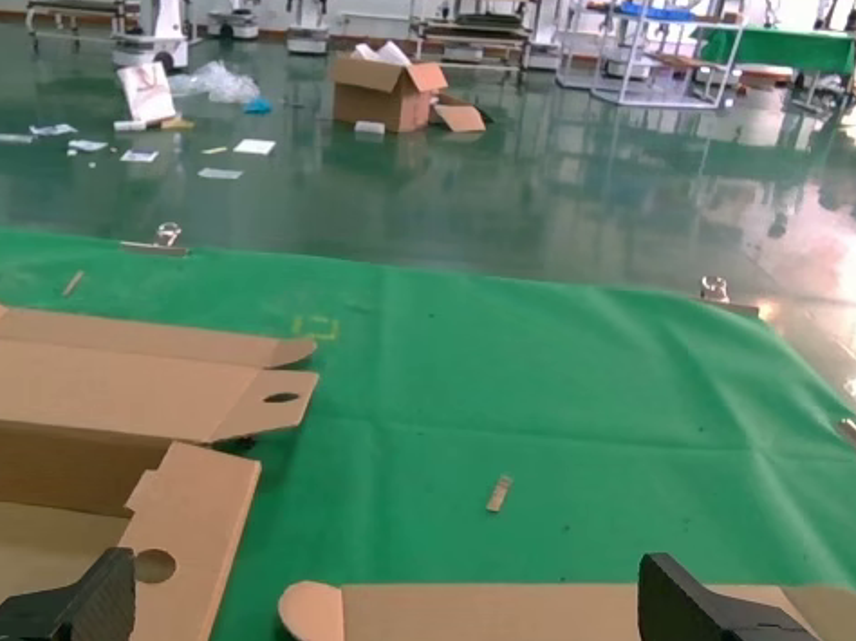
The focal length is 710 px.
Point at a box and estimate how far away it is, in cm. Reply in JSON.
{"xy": [374, 91], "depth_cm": 409.6}
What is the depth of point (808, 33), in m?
4.321
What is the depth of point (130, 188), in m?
3.139
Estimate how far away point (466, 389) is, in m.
0.562
